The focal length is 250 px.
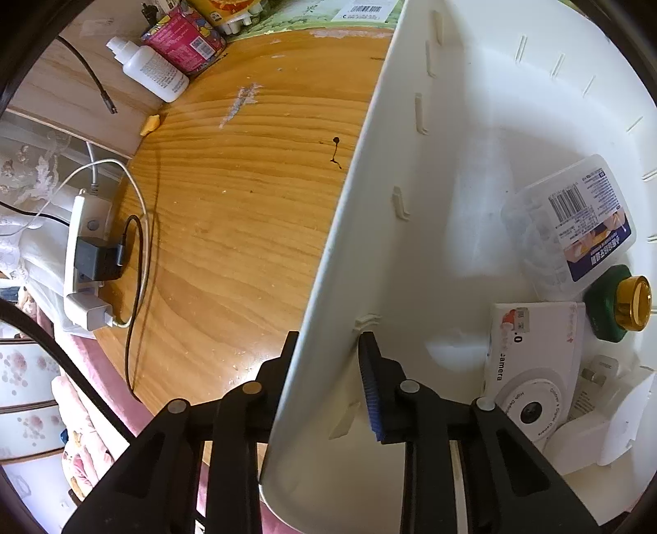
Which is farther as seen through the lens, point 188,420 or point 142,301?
point 142,301

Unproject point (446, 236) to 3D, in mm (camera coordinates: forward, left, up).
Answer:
(146, -75, 25)

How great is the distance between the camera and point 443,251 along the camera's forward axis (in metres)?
0.145

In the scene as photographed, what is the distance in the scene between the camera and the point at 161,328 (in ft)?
0.784

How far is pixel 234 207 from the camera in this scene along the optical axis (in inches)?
8.42

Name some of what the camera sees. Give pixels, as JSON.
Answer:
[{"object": "power strip", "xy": [93, 212]}, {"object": "white plastic bin", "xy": [370, 185]}, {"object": "gold cap", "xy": [620, 305]}, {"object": "clear lidded box", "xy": [575, 230]}]

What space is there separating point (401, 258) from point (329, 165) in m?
0.098

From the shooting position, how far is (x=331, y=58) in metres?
0.191

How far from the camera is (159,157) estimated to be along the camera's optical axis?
251 millimetres

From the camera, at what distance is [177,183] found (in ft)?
0.774

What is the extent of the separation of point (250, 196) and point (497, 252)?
199 millimetres

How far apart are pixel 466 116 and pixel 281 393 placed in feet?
0.721

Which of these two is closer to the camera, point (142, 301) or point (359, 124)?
point (359, 124)

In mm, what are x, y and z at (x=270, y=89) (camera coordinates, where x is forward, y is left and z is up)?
(208, 58, 194)

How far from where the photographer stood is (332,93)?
0.621 ft

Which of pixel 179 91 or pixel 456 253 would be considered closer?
pixel 456 253

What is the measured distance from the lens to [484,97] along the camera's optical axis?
0.147 meters

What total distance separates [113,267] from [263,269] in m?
0.224
